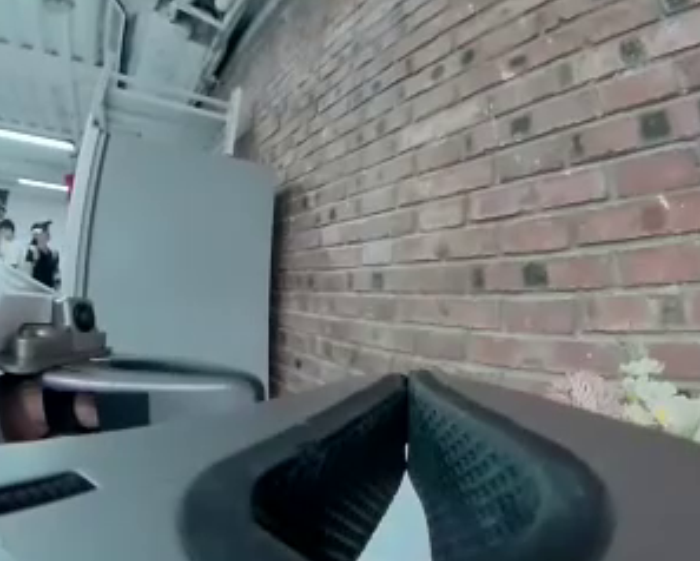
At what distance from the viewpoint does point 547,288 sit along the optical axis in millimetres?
479

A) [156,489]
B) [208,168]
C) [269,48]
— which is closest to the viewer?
[156,489]

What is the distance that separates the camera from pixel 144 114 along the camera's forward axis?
149.6 cm

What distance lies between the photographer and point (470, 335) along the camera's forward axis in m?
0.597

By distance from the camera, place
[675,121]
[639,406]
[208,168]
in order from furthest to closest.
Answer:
[208,168] > [675,121] > [639,406]

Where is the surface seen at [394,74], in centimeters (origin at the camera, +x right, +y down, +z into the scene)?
(9.7, -48.7, 75.5)

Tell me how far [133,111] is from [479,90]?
1.610 metres

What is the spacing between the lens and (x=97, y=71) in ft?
8.789

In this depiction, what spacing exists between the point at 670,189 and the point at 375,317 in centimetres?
60.7

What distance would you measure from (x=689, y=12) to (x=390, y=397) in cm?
59.0

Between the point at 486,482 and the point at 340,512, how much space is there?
0.036 m

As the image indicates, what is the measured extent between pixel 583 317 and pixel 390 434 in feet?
1.461

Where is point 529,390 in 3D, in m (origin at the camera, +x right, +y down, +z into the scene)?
(0.261, 0.175, 0.505)

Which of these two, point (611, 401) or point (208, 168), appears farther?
point (208, 168)

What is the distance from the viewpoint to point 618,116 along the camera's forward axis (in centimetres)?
36.9

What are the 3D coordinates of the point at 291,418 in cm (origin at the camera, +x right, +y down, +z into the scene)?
(-1.5, 3.4, 9.1)

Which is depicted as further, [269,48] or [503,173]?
[269,48]

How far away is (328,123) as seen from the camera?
0.996 meters

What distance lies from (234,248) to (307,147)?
39.0cm

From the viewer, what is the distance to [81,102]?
126.53 inches

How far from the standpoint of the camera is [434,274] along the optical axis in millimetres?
659

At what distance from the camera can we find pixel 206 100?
5.136 feet

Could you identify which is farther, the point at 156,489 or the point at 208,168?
the point at 208,168
